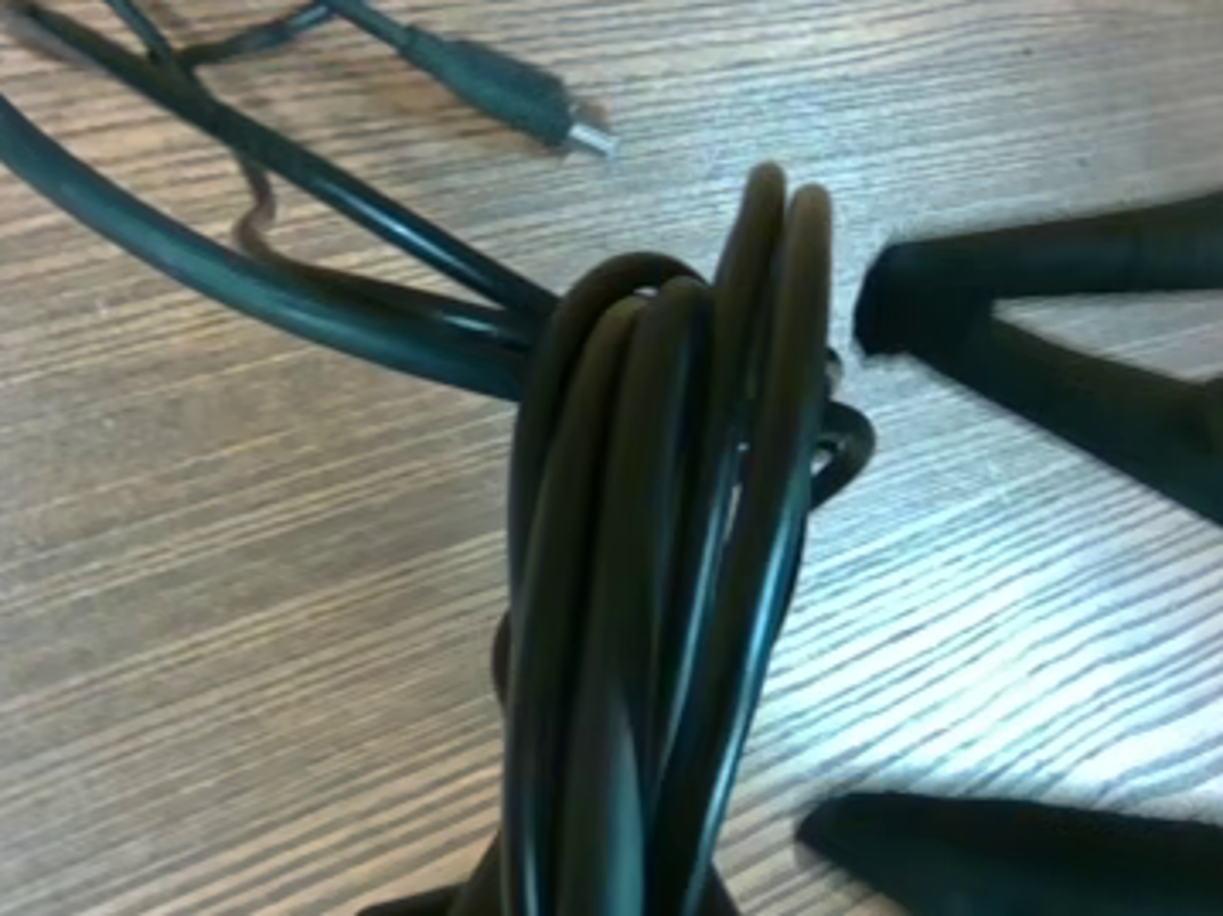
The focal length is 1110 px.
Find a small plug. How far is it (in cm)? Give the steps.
Location: (512, 90)
Edges: (410, 39), (614, 141)
Size in pixels = √((614 − 410)² + (141 − 39)²) = 228 px
Actual size ≈ 4.8 cm
Depth = focal length × actual size / size in pixels = 1110 × 4.8 / 228 = 23.4 cm
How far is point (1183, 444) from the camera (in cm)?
15.3
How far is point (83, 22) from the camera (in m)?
0.190
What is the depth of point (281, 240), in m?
0.211
